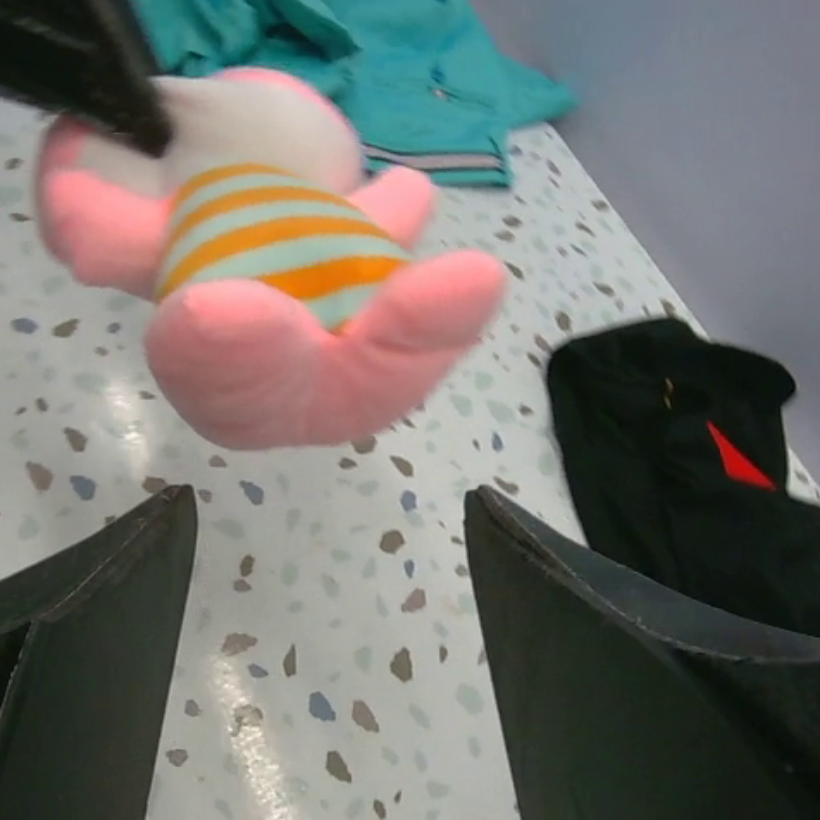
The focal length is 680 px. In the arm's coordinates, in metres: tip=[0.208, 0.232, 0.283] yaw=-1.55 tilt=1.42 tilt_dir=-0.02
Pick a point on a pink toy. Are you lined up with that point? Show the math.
Pink toy: pixel (245, 359)
Spot straight below the gripper: (195, 690)
Error right in the image ~ -0.020 m, after correcting for the viewing angle (in raw pixels, the point is right of the landing spot)
Error up in the image ~ 0.032 m
Image right, in the arm's axes = (cos(yaw), sin(yaw)) = (cos(-1.55), sin(-1.55)) = (0.021, -1.000)
Image up, in the arm's axes = (-sin(yaw), cos(yaw)) = (1.000, 0.021)
Move = error right * image right + error up * image up = -0.020 * (0.021, -1.000) + 0.032 * (1.000, 0.021) = (0.032, 0.021) m
Goal = tip + move = (0.208, 0.232) + (0.032, 0.021) = (0.240, 0.253) m
Distance to move = sqrt(0.032**2 + 0.021**2) = 0.038 m
Lined up (within 0.02 m)? 0.038 >= 0.02, so no
